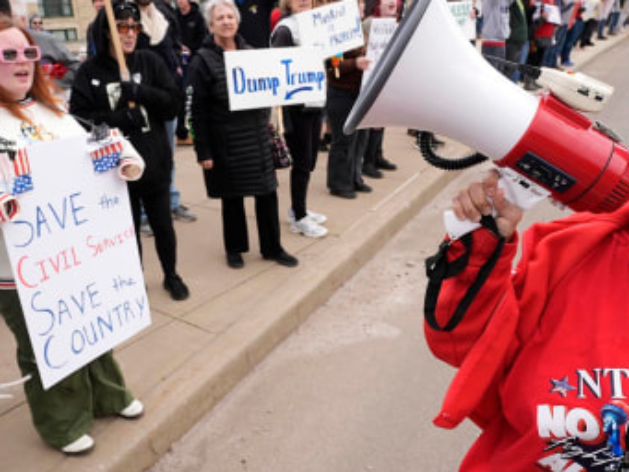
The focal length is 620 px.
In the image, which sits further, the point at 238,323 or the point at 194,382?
the point at 238,323

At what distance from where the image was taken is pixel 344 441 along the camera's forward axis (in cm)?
295

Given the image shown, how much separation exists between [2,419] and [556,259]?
2570 millimetres

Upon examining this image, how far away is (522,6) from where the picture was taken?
10.6 meters

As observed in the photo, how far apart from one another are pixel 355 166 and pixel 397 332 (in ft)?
8.14

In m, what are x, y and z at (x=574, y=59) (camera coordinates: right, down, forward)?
(5.89, -4.03, 15.52)

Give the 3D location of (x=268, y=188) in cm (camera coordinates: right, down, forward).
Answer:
(-34, -32, 433)

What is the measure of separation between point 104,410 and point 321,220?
112 inches

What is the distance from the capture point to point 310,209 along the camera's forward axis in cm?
569

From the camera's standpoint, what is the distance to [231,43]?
4.31 m

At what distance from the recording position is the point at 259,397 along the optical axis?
3272 mm

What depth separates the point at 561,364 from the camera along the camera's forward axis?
1251mm

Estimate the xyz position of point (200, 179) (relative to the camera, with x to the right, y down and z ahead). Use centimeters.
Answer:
(-129, -61, 677)

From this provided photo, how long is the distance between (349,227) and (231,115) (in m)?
1.56

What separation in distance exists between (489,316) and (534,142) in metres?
0.36

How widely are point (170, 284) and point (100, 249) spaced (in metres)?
1.43

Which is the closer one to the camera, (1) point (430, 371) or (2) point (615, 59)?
(1) point (430, 371)

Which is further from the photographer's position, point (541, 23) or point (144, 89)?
point (541, 23)

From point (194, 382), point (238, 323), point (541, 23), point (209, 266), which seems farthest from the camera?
point (541, 23)

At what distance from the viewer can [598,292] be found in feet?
4.19

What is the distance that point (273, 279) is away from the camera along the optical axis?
4.34 metres

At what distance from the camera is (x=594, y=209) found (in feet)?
4.47

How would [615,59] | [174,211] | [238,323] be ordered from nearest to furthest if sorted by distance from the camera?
1. [238,323]
2. [174,211]
3. [615,59]
